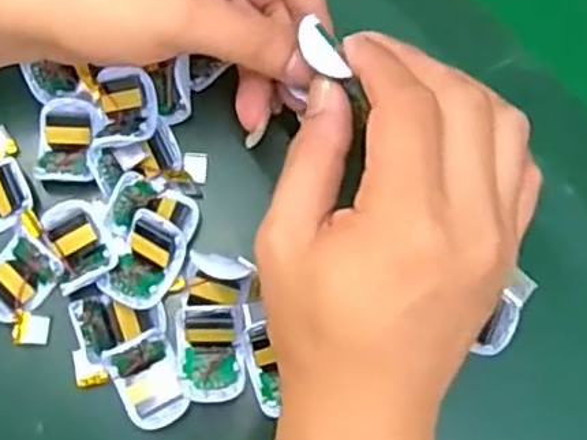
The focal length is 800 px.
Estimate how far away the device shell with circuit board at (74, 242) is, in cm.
37.2
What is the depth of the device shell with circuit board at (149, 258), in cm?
36.9
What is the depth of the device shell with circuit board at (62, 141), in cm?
38.7
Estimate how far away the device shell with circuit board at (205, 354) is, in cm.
35.9
